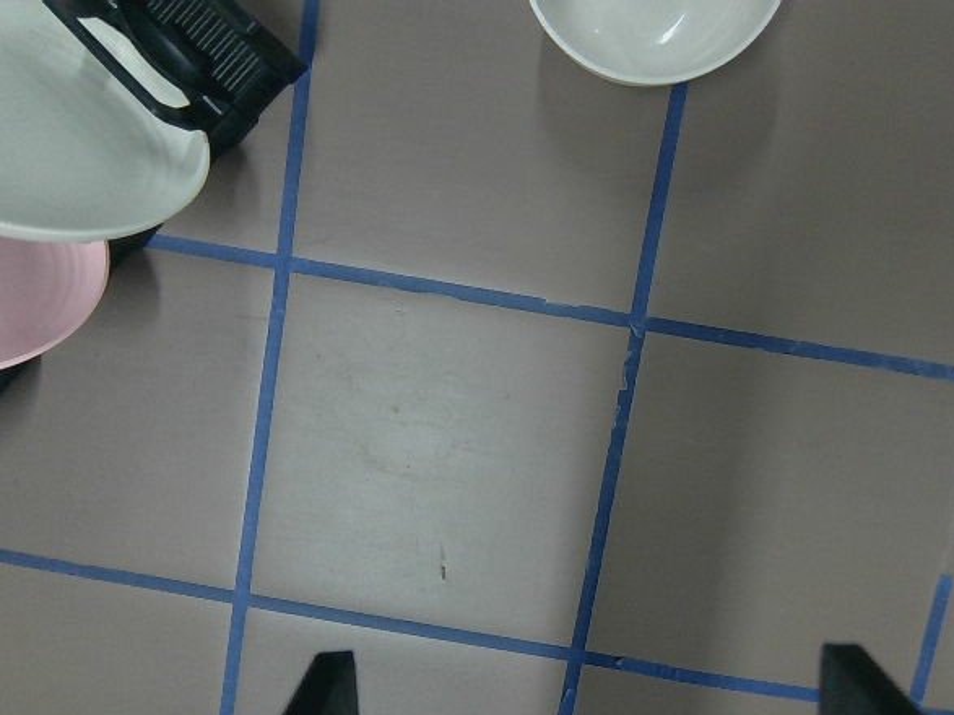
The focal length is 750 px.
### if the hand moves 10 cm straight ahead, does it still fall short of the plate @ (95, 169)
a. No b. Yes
b. Yes

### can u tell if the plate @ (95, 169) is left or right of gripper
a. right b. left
b. left

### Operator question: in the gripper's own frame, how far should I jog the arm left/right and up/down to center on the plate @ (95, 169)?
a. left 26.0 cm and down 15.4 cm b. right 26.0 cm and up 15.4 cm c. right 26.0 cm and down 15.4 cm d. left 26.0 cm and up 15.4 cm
d. left 26.0 cm and up 15.4 cm

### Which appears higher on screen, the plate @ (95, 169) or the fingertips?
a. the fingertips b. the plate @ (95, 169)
b. the plate @ (95, 169)

